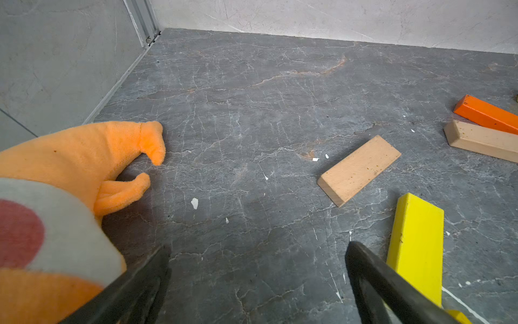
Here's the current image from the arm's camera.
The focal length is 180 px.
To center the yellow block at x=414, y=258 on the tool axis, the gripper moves 11.5 cm to the right and 3.5 cm down.
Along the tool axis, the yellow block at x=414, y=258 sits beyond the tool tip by 2.4 cm.
